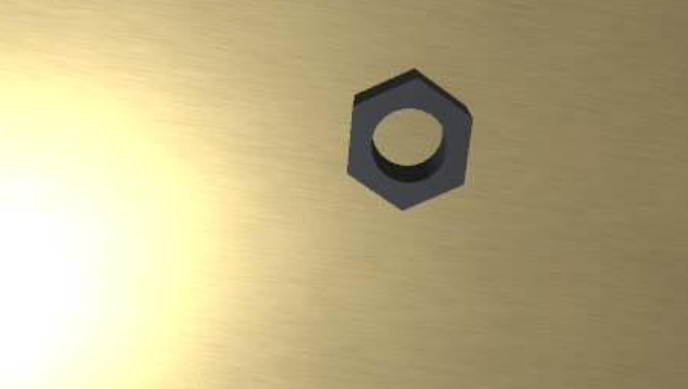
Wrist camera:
range the nut seen at [419, 175] to the spot at [516, 219]	0.045 m.
the spot at [632, 84] depth value	0.243 m.
camera range to the spot at [11, 248]	0.274 m.
line length the spot at [583, 33] to the spot at [11, 248]	0.215 m.
